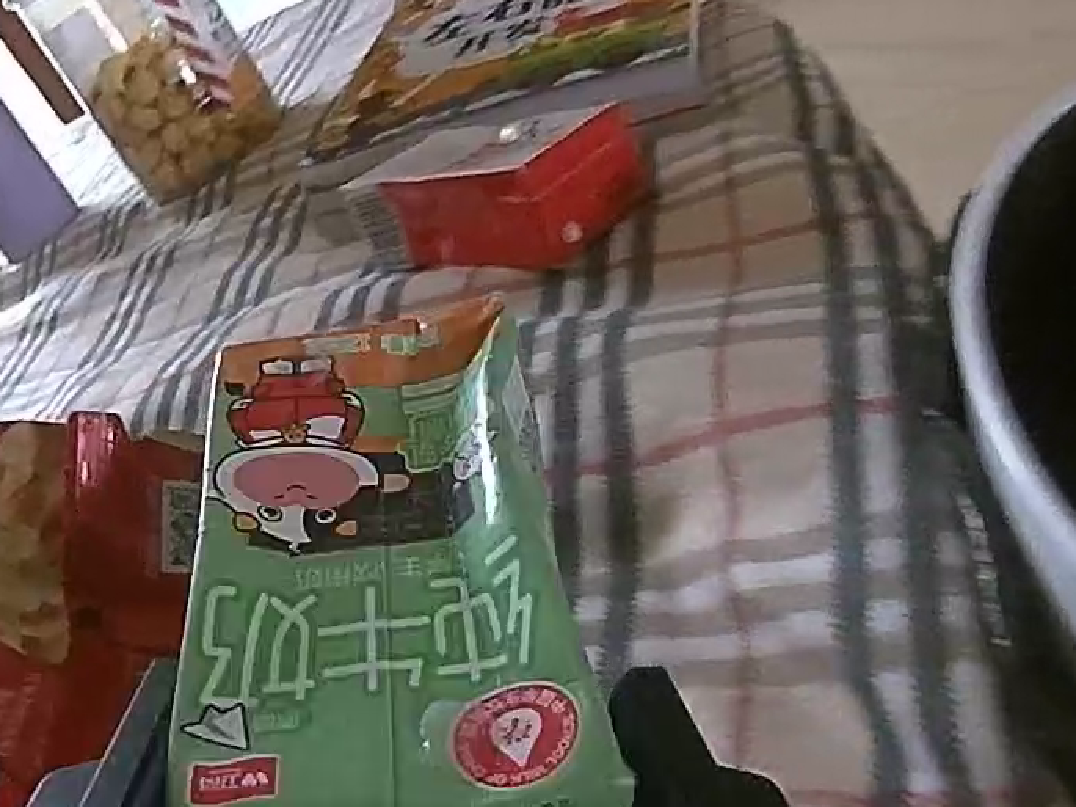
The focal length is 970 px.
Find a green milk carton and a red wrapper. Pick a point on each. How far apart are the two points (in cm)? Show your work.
Green milk carton: at (383, 614), depth: about 10.4 cm
Red wrapper: at (46, 598), depth: about 15.1 cm
Offset in the image plane: about 5.7 cm
Depth offset = 15.1 - 10.4 = 4.7 cm
Straight-line distance = sqrt(offset in the image plane^2 + depth offset^2) = sqrt(5.7^2 + 4.7^2) = 7.4 cm
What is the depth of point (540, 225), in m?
0.24
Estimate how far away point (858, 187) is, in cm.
21.9
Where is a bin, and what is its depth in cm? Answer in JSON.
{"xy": [1057, 551], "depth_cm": 11.0}
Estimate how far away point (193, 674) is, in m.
0.10
